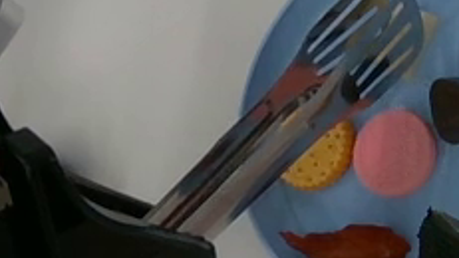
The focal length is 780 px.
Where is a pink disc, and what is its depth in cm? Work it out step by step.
Pixel: (394, 151)
Opposite edges: (394, 110), (394, 195)
Apparent size = 195 - 110 = 85 px
Actual size ~ 4.3 cm
Distance = focal length * actual size / apparent size = 780 * 4.3 / 85 = 39.5 cm
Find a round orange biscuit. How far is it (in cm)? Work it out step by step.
Pixel: (328, 157)
Opposite edges: (298, 187), (355, 134)
Apparent size = sqrt((355 - 298)**2 + (187 - 134)**2) = 78 px
Actual size ~ 4.1 cm
Distance = focal length * actual size / apparent size = 780 * 4.1 / 78 = 41.0 cm
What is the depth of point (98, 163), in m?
0.564
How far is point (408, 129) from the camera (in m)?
0.385
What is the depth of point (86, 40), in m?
0.611
